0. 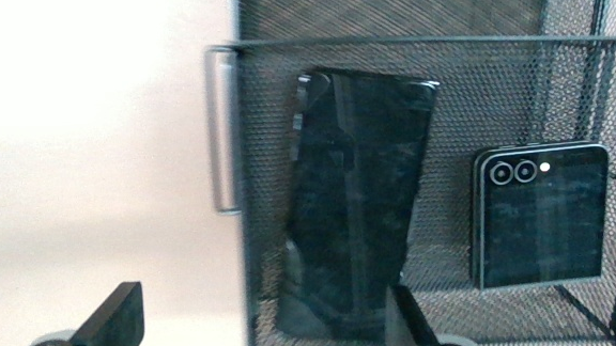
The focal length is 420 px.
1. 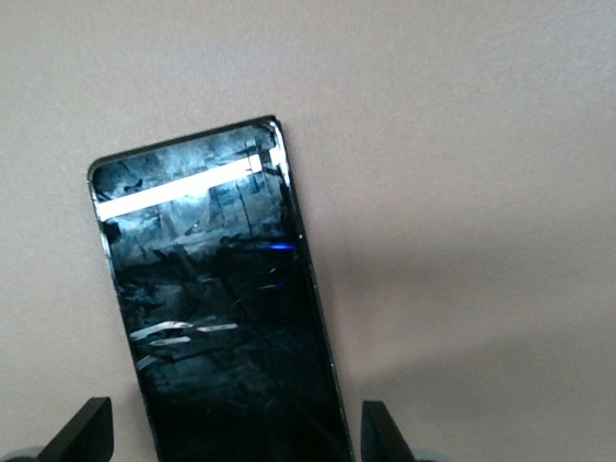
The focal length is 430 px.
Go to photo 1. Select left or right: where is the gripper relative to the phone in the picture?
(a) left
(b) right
b
